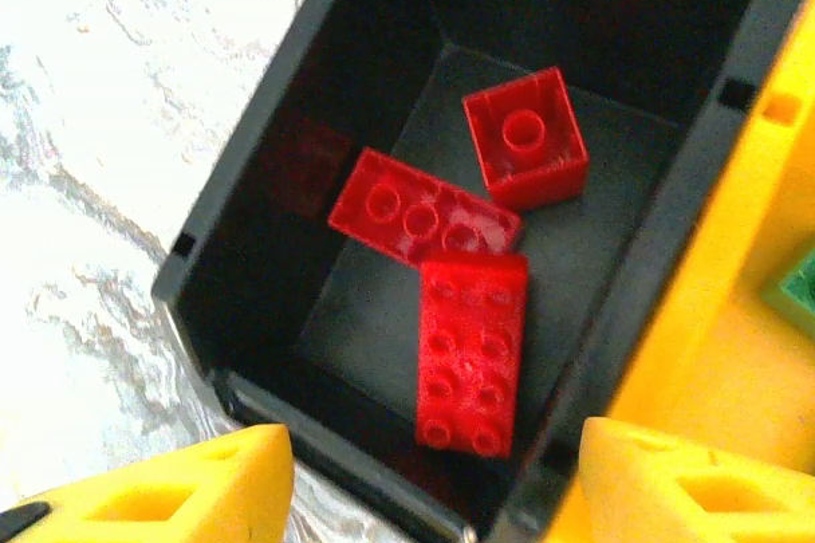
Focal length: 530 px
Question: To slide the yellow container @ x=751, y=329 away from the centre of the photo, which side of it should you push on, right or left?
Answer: left

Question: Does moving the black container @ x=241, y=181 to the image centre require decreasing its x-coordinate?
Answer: no

